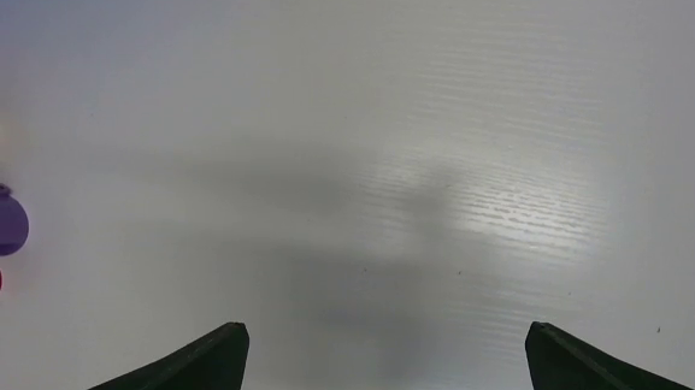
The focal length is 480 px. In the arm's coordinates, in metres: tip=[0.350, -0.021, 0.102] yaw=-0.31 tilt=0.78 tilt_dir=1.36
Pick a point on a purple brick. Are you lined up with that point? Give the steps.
Purple brick: at (10, 223)
Spot straight below the gripper: (406, 289)
Offset right in the picture ≈ -0.223 m
Offset up in the picture ≈ 0.038 m
Picture right, in the arm's axes = (cos(yaw), sin(yaw)) = (cos(-0.31), sin(-0.31)) = (0.952, -0.305)
Picture up, in the arm's axes = (-sin(yaw), cos(yaw)) = (0.305, 0.952)
Move = offset right × picture right + offset up × picture up = -0.223 × (0.952, -0.305) + 0.038 × (0.305, 0.952) = (-0.201, 0.104) m
Goal = tip + move = (0.350, -0.021) + (-0.201, 0.104) = (0.149, 0.083) m
Distance to move = √((-0.201)² + 0.104²) = 0.226 m
Lined up (within 0.02 m)? 0.226 ≥ 0.02, so no
